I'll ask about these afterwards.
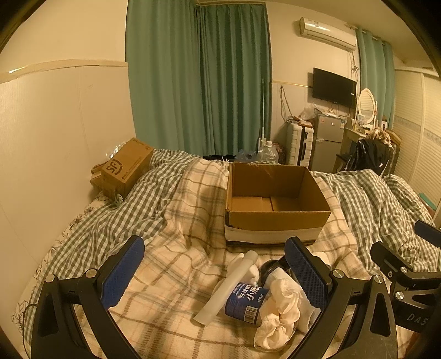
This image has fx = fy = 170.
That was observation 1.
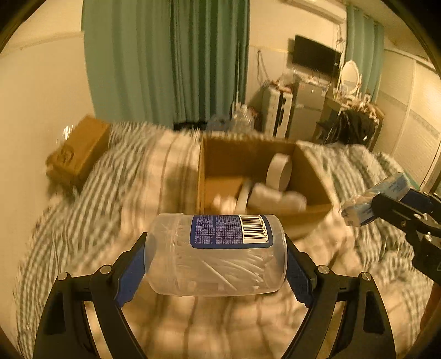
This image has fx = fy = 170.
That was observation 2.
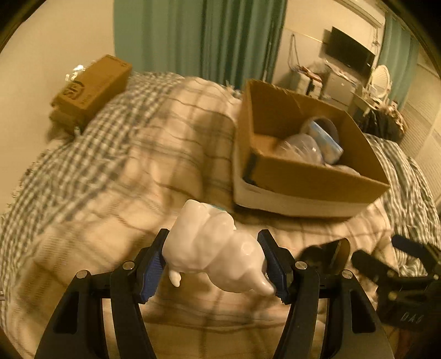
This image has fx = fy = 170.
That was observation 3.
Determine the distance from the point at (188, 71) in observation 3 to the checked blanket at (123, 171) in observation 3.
175 centimeters
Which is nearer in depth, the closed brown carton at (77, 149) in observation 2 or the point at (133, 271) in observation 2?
the point at (133, 271) in observation 2
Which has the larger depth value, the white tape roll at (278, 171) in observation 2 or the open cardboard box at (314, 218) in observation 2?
the white tape roll
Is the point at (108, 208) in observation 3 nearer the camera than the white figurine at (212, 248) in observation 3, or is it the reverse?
the white figurine at (212, 248) in observation 3
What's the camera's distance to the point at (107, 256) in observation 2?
21 centimeters
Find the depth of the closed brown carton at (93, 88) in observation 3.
26 centimeters
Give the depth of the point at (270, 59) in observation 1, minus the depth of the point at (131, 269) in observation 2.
158 centimeters
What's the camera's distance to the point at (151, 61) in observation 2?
109 centimeters
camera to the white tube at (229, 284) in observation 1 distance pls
21 centimeters
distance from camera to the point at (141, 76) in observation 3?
46 centimeters
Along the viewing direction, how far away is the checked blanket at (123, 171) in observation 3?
17 centimeters
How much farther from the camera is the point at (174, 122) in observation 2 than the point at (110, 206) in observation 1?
166 centimeters
